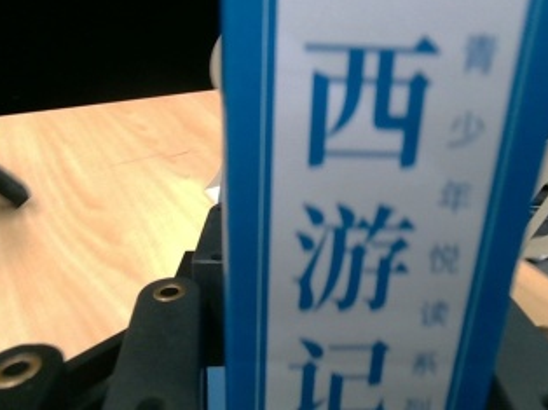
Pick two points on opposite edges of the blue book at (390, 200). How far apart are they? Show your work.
True size: about 3.8 cm
Edge pixels: (226, 200), (529, 200)
Size in the image = 529 - 226 = 303 px
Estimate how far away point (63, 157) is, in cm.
40.9
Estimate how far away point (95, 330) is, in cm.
25.9
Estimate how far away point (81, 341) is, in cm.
25.2
